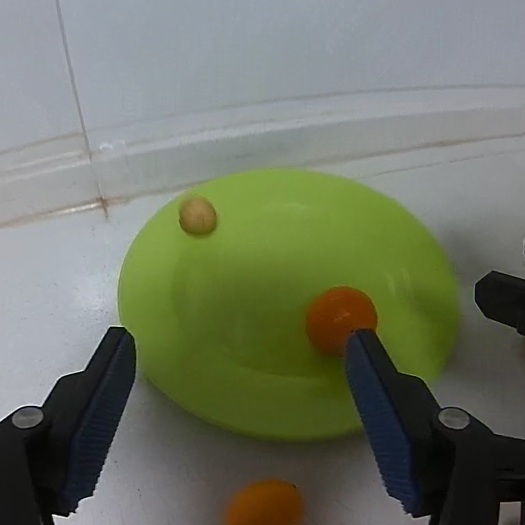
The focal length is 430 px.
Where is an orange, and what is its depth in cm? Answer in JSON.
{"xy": [339, 318], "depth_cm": 22.2}
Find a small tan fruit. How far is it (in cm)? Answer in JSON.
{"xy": [197, 216], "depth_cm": 30.8}
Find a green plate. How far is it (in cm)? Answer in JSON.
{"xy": [246, 367], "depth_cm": 23.2}
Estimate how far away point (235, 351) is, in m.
0.241
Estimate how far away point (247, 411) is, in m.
0.203
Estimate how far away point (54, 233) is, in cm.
32.6
